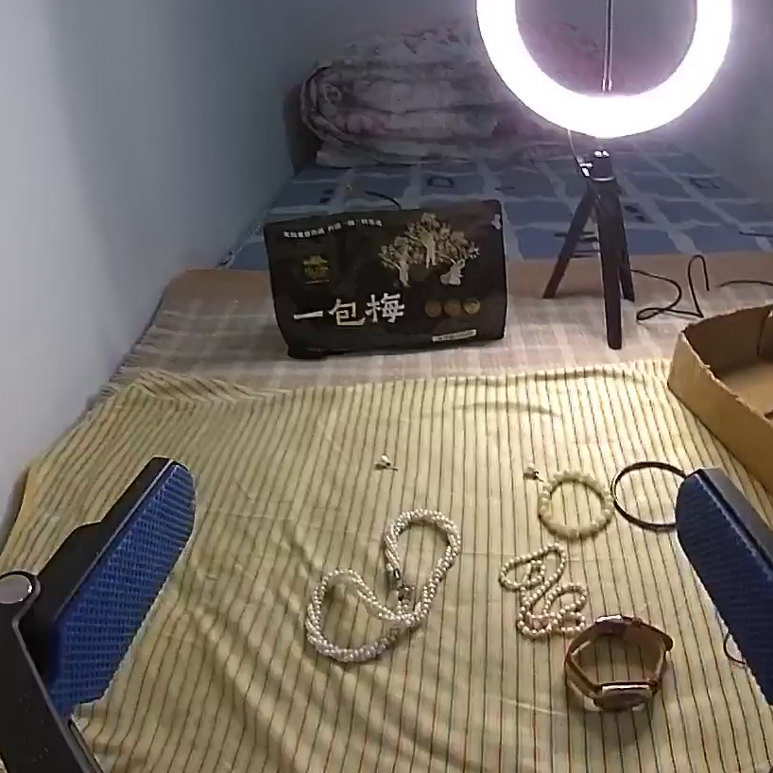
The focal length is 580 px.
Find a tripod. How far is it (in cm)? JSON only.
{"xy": [603, 193], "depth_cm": 58.5}
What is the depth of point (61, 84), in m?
0.47
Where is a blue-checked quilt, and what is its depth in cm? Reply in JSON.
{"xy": [676, 201], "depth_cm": 106.6}
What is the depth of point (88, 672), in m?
0.06
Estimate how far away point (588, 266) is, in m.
0.77
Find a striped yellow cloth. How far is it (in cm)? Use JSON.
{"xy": [188, 752], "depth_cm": 23.4}
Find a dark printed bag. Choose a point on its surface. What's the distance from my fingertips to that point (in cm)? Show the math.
Where the fingertips would meet: at (427, 453), depth: about 13.1 cm
Dark printed bag: at (377, 279), depth: about 58.0 cm
Forward = object depth - fingertip depth = 58.0 - 13.1 = 44.9 cm
Right of the fingertips: about -5.1 cm
Down from the fingertips: about -5.7 cm
Distance = sqrt(forward^2 + right^2 + down^2) = sqrt(44.9^2 + (-5.1)^2 + (-5.7)^2) = 45.5 cm
